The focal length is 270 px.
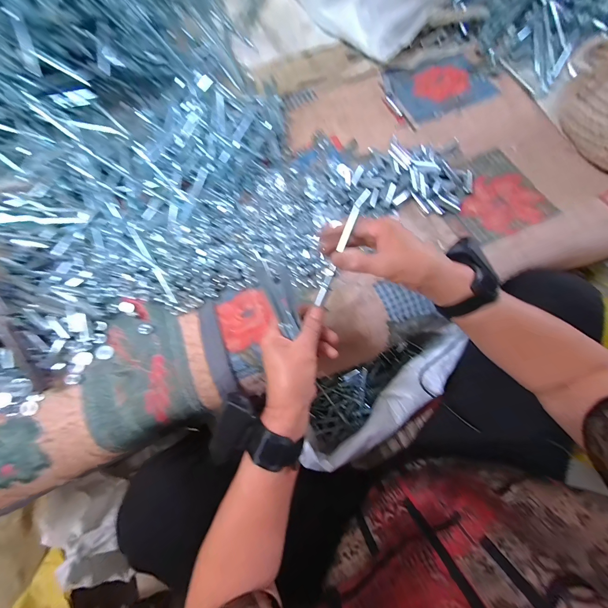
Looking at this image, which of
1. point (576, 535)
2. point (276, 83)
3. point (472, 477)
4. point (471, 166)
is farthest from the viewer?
point (276, 83)

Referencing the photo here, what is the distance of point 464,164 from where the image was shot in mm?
465

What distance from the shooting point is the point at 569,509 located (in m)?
0.214

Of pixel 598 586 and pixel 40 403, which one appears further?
pixel 40 403

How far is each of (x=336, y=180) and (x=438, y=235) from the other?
18.4cm

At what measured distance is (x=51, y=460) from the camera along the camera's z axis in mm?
345

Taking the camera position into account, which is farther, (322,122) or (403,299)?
(322,122)

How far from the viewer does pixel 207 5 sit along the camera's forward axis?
58.5 centimetres

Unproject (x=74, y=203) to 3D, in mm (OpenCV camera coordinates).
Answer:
(-371, -162, 436)

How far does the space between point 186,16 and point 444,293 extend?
766 millimetres

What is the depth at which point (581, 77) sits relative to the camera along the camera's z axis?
16.07 inches

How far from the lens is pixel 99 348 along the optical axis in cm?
37.6

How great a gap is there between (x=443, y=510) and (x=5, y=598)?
1.043 metres

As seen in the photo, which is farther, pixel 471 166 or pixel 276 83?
pixel 276 83

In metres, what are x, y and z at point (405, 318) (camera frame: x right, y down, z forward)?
(0.148, 0.021, 0.391)

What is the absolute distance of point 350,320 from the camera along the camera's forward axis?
0.382 meters

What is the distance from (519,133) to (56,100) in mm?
796

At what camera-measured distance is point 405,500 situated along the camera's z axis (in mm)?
305

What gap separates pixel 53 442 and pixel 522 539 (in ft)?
1.660

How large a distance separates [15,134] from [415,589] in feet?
2.636

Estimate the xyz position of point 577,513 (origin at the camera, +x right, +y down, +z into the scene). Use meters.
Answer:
(0.212, 0.163, 0.209)

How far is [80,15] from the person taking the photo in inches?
16.42

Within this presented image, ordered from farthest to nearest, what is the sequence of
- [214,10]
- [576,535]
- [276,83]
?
[214,10], [276,83], [576,535]
